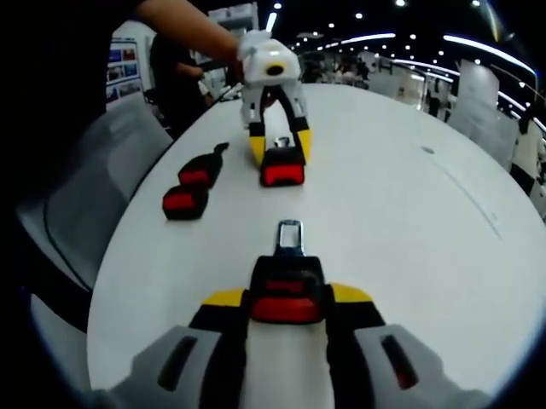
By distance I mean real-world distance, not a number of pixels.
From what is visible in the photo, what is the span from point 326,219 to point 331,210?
0.049ft

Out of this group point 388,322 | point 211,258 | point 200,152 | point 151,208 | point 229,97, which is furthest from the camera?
point 229,97

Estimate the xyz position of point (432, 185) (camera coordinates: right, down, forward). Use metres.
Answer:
(0.241, -0.036, 0.204)

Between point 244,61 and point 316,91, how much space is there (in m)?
0.942

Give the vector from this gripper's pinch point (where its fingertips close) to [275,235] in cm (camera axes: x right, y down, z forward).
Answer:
(-0.7, -3.6, 4.3)

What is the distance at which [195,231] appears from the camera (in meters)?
0.179

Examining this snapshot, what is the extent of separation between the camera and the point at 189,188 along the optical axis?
0.189 meters

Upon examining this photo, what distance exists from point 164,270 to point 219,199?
0.109 m

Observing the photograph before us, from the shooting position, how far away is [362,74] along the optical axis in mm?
3909

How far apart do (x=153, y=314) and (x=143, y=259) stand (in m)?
0.070

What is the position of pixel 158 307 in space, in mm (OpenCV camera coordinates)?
(-108, 88, 115)

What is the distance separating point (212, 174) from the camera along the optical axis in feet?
0.738

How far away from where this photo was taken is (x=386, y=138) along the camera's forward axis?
1.086 feet

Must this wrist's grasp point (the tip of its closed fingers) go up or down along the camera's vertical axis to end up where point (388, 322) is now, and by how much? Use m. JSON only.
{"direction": "down", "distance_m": 0.024}

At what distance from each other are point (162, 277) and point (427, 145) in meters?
0.566

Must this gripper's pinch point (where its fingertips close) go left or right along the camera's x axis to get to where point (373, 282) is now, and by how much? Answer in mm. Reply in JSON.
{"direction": "right", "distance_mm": 72}

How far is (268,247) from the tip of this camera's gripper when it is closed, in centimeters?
4.5

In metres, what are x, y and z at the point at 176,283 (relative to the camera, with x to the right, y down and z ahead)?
(-0.094, 0.069, 0.134)

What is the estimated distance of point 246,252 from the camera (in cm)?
15.7

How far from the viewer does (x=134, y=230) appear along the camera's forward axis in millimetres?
186

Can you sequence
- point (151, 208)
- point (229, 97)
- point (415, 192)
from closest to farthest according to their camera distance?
point (415, 192) → point (151, 208) → point (229, 97)

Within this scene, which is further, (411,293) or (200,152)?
(200,152)

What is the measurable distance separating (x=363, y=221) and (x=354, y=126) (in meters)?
0.319

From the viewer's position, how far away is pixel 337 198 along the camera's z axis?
0.199 m

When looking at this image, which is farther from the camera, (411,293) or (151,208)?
(151,208)

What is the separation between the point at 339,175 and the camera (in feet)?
0.762
